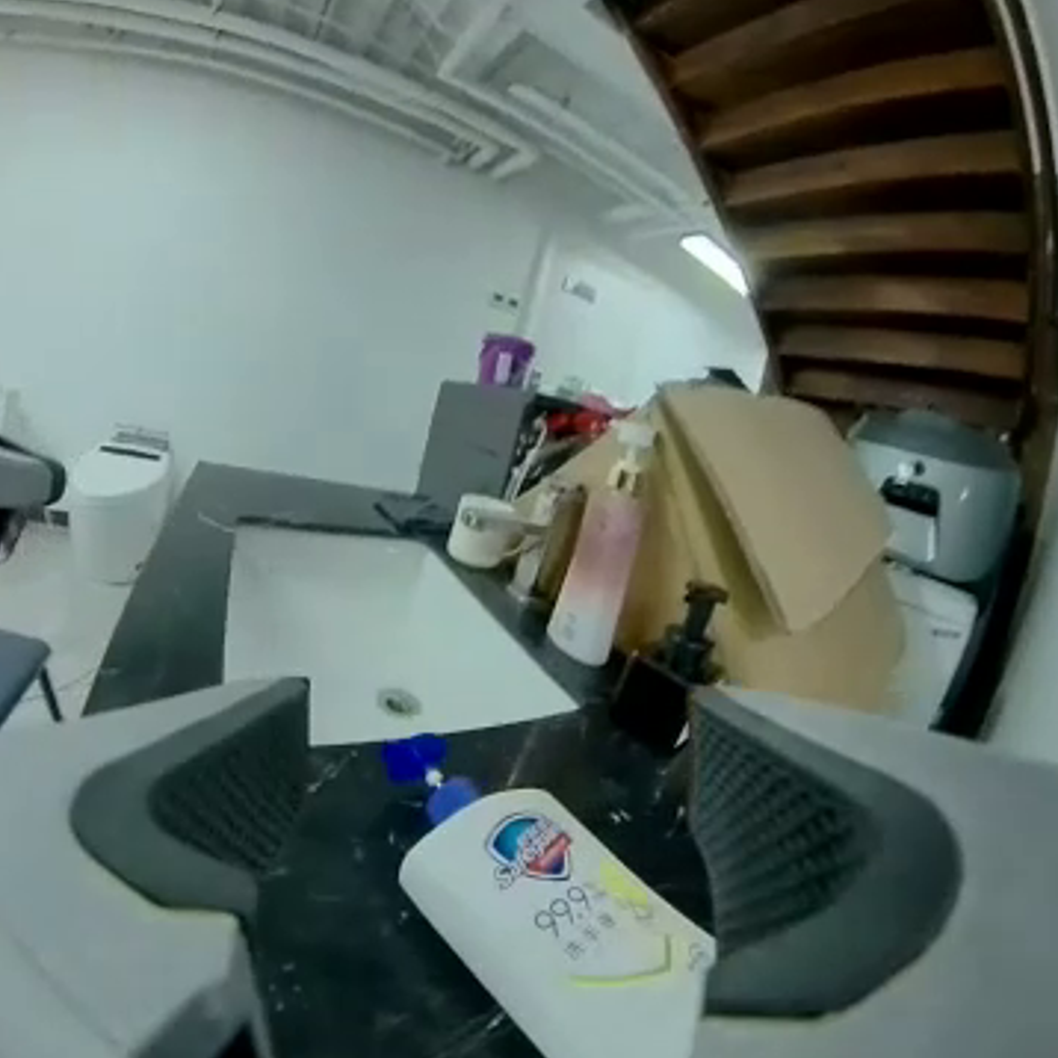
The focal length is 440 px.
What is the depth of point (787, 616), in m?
0.319
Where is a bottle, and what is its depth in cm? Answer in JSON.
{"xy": [586, 613], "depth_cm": 44.7}
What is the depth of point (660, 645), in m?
0.363
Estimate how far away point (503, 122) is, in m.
1.987
